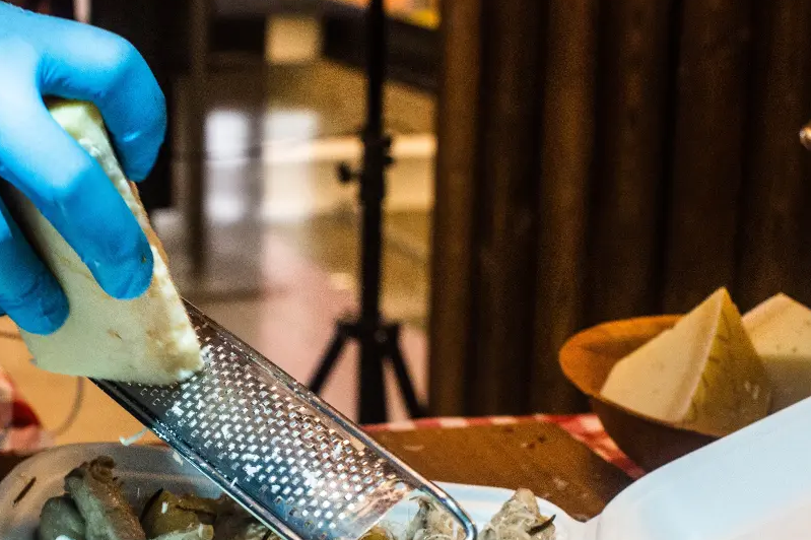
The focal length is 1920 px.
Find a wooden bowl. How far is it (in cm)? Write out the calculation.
Location: (613, 416)
Endpoints: (591, 328), (666, 463)
Apparent size = √((666 − 591)² + (463 − 328)²) = 154 px
True size ≈ 8.5 cm
Distance from the camera = focal length × true size ÷ apparent size = 1920 × 8.5 ÷ 154 = 106.0 cm
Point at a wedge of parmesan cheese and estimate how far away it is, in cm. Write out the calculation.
Location: (95, 313)
Endpoints: (49, 106), (137, 381)
Apparent size = √((137 − 49)² + (381 − 106)²) = 289 px
True size ≈ 12.8 cm
Distance from the camera = focal length × true size ÷ apparent size = 1920 × 12.8 ÷ 289 = 85.0 cm
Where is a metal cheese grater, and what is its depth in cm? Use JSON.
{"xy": [285, 457], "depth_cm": 86.2}
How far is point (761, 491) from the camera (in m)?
0.79
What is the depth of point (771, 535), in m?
0.77
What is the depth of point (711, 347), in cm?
99.8
